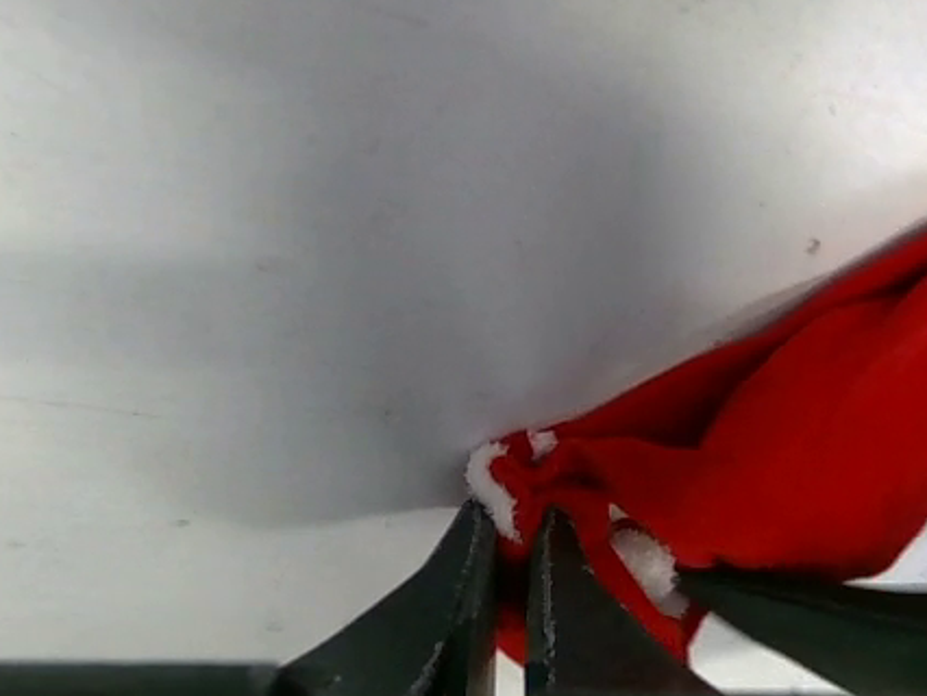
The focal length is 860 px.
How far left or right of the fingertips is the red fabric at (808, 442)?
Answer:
5.4 centimetres right
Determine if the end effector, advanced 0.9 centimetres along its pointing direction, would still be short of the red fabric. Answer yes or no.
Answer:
Yes
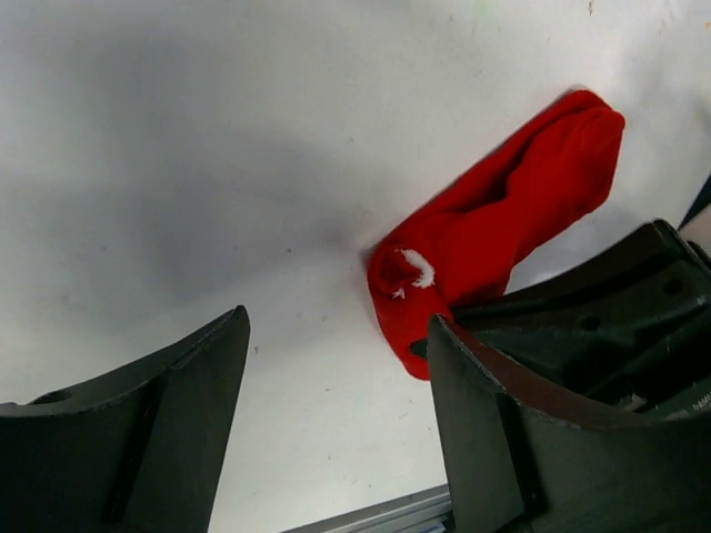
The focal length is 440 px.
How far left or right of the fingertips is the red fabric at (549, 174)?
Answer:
10.2 centimetres right
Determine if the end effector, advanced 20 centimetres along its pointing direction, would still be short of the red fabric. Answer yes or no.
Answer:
No
